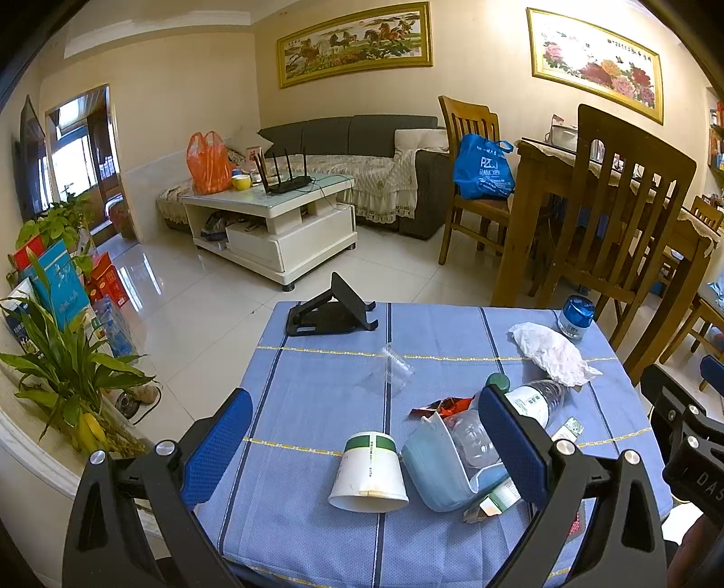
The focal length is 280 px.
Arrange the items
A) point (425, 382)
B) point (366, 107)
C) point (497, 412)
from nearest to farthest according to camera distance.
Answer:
1. point (497, 412)
2. point (425, 382)
3. point (366, 107)

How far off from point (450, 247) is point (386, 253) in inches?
15.76

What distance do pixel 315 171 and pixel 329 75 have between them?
4.612 feet

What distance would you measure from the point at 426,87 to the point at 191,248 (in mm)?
2361

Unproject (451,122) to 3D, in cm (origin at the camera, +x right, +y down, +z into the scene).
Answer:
(40.5, -88.4, 102.9)

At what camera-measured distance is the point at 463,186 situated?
111.6cm

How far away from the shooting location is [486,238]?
1.181 metres

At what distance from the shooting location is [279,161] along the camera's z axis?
2.344 meters

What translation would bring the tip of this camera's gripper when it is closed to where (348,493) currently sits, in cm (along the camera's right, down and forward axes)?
(-1.4, 12.0, 7.1)

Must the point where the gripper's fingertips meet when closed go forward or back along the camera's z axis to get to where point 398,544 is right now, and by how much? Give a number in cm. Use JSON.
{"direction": "forward", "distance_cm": 6.8}

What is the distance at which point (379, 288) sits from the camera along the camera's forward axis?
4.324 ft

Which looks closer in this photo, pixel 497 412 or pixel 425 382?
pixel 497 412

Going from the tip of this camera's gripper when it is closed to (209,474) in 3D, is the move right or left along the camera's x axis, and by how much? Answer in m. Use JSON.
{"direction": "left", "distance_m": 0.049}

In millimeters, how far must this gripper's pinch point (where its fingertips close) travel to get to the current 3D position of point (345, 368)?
256

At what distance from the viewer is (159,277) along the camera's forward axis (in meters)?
1.573

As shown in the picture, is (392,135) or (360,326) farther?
(392,135)

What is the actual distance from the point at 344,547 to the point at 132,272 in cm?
250.6

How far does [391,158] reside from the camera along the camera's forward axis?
201.2cm

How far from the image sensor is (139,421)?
0.742 metres

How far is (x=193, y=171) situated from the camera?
4.397ft

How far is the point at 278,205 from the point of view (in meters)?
1.076

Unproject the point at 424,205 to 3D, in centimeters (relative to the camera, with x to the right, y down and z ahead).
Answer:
(35.9, -64.2, 155.4)

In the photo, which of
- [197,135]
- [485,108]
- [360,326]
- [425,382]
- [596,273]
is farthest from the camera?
[197,135]

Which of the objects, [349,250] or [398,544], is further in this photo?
[349,250]

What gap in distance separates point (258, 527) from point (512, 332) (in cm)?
44.9

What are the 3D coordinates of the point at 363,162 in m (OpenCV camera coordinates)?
(-0.005, -1.126, 1.865)

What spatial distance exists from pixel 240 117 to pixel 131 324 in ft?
9.300
